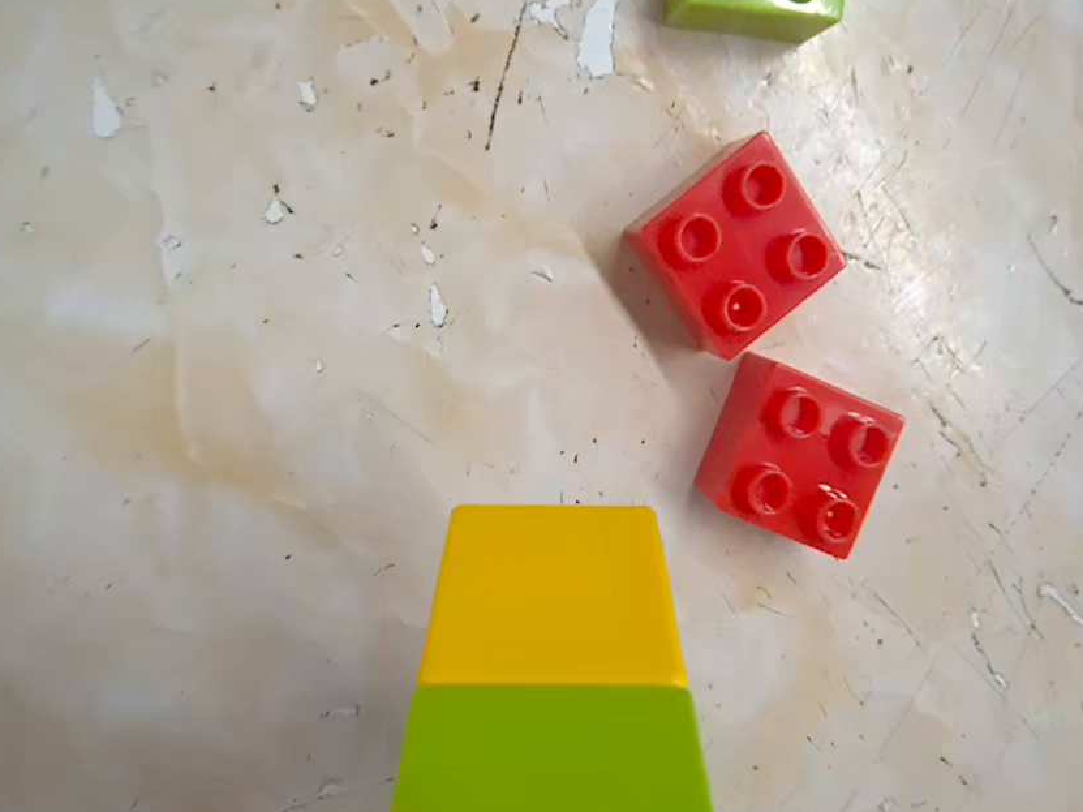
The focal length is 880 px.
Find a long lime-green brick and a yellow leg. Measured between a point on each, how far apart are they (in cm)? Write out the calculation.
Long lime-green brick: pixel (554, 763), depth ≈ 8.8 cm
Yellow leg: pixel (554, 593), depth ≈ 11.4 cm
Gap in the image plane ≈ 1.0 cm
Depth gap = 11.4 − 8.8 = 2.6 cm
Distance = √(gap in the image plane² + depth gap²) = √(1.0² + 2.6²) = 2.8 cm
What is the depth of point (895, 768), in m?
0.217
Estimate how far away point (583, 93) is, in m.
0.189
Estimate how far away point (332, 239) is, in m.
0.188
